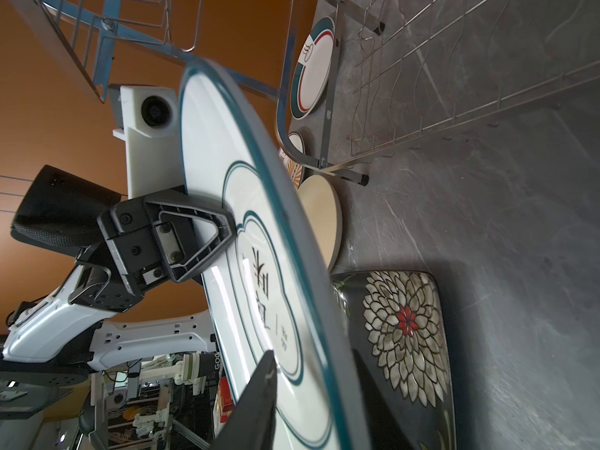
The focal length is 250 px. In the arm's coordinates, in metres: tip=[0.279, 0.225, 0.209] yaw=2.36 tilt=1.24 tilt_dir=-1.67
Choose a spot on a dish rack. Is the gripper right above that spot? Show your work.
Dish rack: pixel (404, 58)
Going straight down, the gripper lands at: (540, 339)
Error right in the image ≈ -0.062 m
Error up in the image ≈ 0.325 m
Image right, in the arm's axes = (cos(yaw), sin(yaw)) = (cos(2.36), sin(2.36)) = (-0.710, 0.704)
Image up, in the arm's axes = (-sin(yaw), cos(yaw)) = (-0.704, -0.710)
Move = error right × image right + error up × image up = -0.062 × (-0.710, 0.704) + 0.325 × (-0.704, -0.710) = (-0.185, -0.274) m
Target = tip + move = (0.279, 0.225) + (-0.185, -0.274) = (0.094, -0.049) m
Distance to move = √((-0.185)² + (-0.274)²) = 0.331 m
Lined up (within 0.02 m)? 0.331 ≥ 0.02, so no
